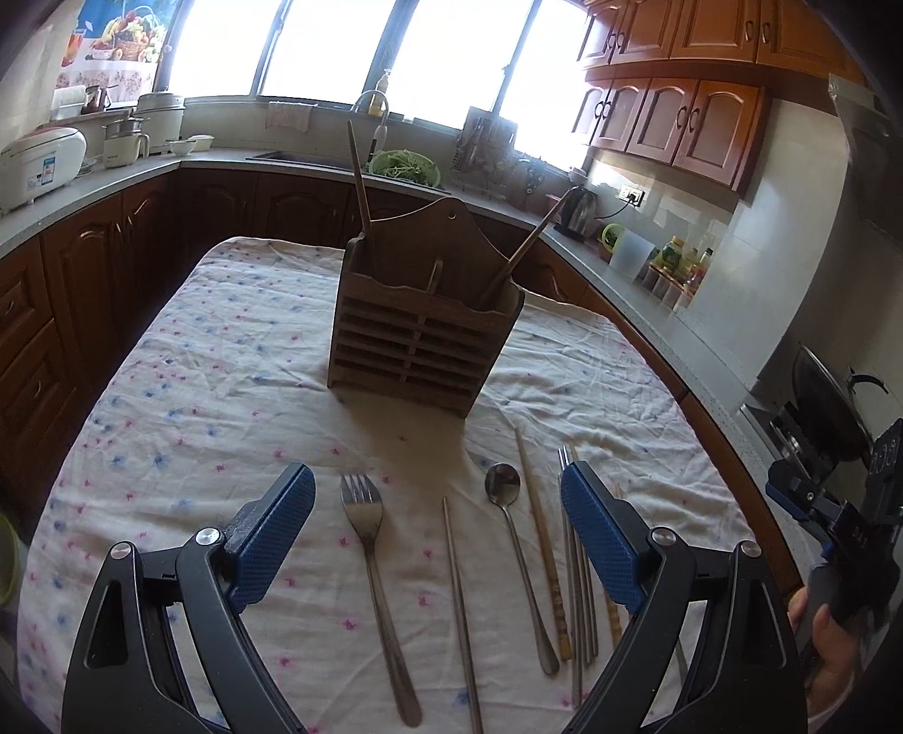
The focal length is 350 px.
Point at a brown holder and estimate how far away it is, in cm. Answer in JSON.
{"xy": [412, 335], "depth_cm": 29.0}
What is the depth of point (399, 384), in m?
0.322
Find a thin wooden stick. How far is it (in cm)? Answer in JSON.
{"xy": [509, 266], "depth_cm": 31.0}
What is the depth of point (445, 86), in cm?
140.0
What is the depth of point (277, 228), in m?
1.132
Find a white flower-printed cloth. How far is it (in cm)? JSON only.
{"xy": [220, 396], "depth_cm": 26.5}
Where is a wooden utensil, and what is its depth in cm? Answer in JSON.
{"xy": [531, 490], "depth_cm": 29.1}
